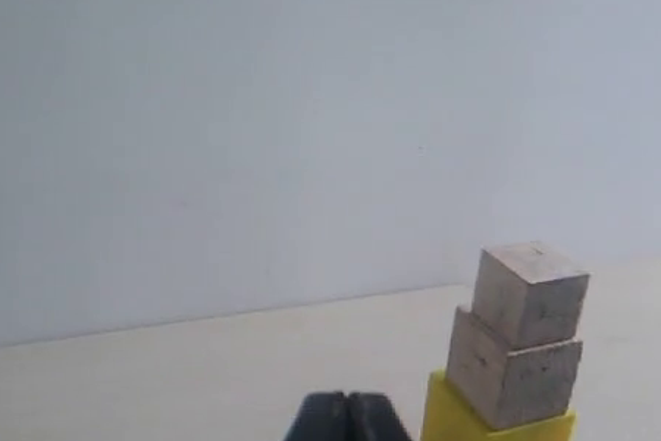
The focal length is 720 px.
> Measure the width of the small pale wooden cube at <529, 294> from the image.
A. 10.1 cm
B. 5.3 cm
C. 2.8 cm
B
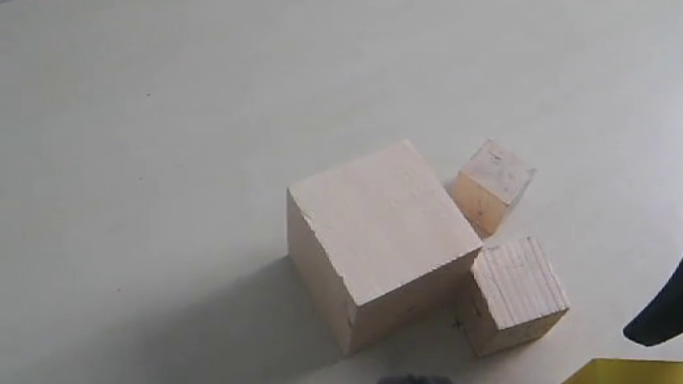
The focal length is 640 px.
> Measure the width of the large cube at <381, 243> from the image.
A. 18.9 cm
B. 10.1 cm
B
